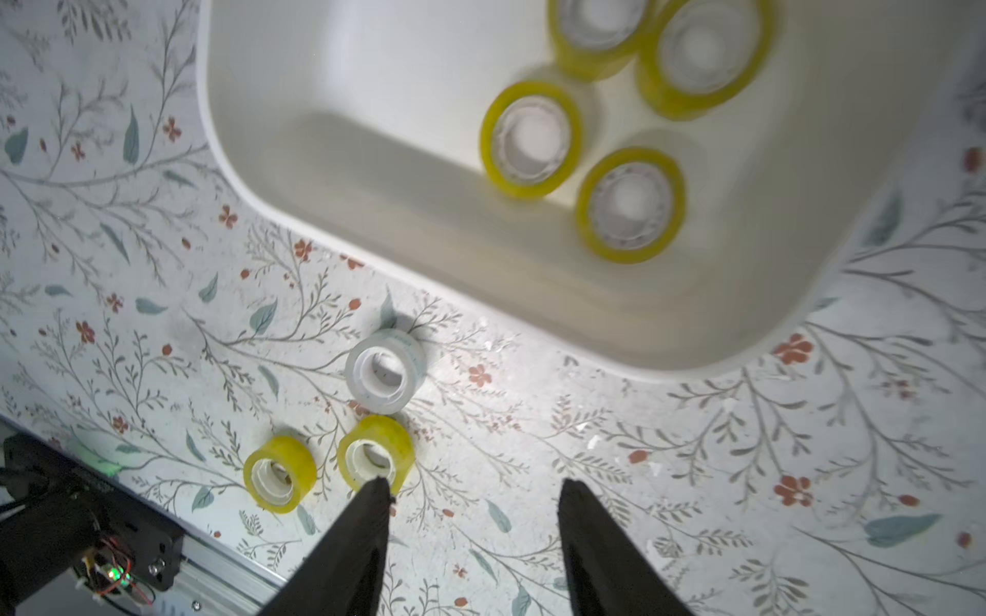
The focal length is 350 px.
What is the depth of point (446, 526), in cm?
24.4
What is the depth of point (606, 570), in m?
0.065
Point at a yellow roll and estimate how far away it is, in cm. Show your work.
Location: (532, 101)
Edges: (480, 140), (582, 140)
Size in the image = 582 - 480 = 102 px
True size ≈ 4.7 cm
Distance = focal length × true size / size in the image = 350 × 4.7 / 102 = 16.1 cm
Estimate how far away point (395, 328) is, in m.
0.220
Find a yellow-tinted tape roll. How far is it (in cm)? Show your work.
Location: (279, 469)
Edges: (253, 498), (308, 451)
Size in the image = √((308 - 253)² + (498 - 451)²) = 72 px
True size ≈ 5.1 cm
Distance = focal length × true size / size in the image = 350 × 5.1 / 72 = 24.8 cm
